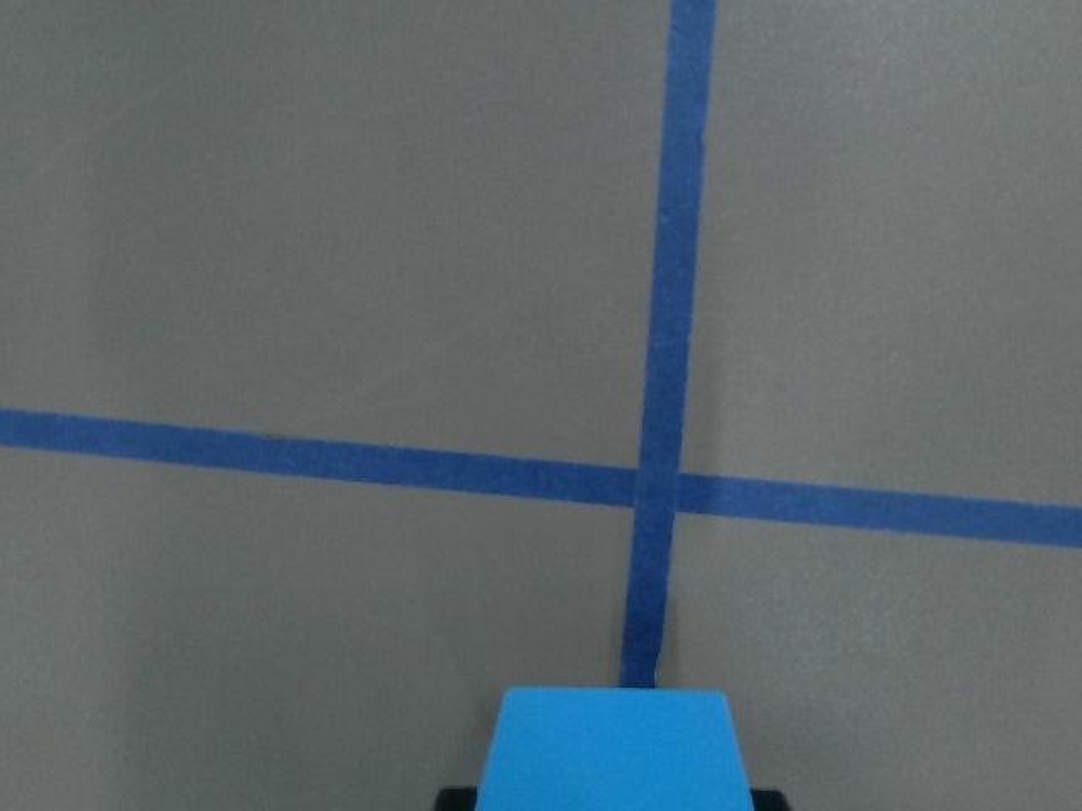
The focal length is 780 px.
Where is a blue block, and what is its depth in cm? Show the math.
Pixel: (572, 751)
Endpoints: (491, 749), (737, 749)
Size in pixels = 737 - 491 = 246 px
Physical size ≈ 4.6 cm
Distance from the camera = focal length * physical size / size in pixels = 780 * 4.6 / 246 = 14.6 cm
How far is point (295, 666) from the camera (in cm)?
20.5
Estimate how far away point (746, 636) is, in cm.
19.5
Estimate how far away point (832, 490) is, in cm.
18.9
